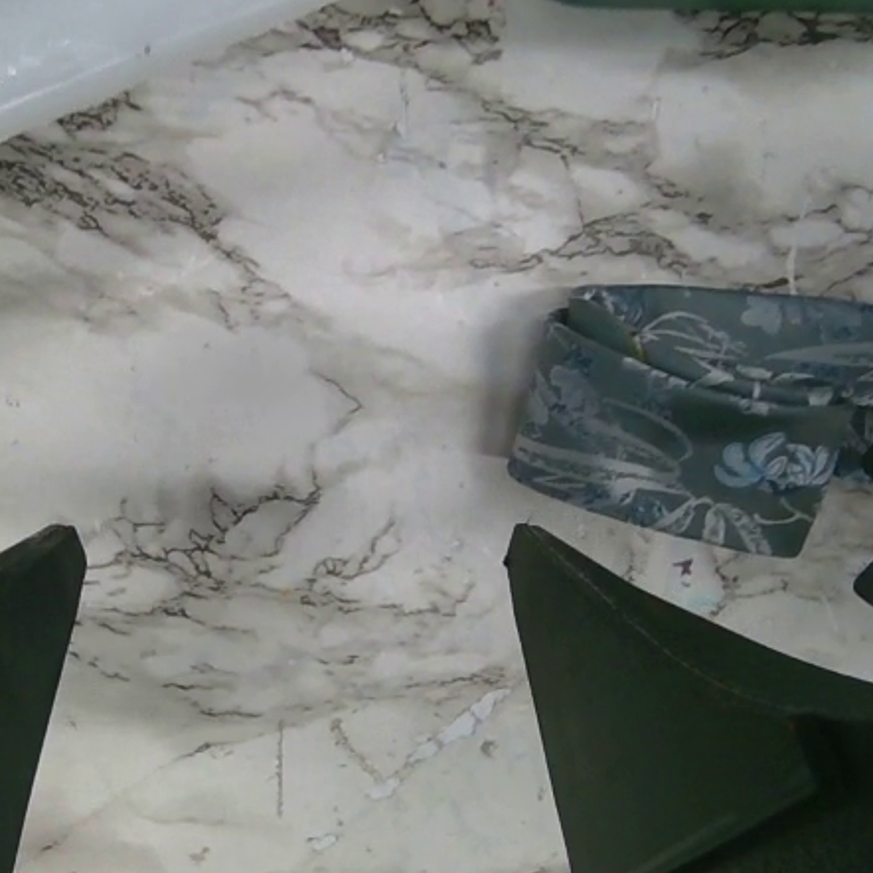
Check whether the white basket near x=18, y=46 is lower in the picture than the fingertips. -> No.
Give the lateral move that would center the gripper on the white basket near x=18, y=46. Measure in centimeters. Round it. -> Best guess: 3 cm left.
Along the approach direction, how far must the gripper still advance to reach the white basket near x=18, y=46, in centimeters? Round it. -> I'd say 2 cm.
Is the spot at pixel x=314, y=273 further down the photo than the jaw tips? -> No.
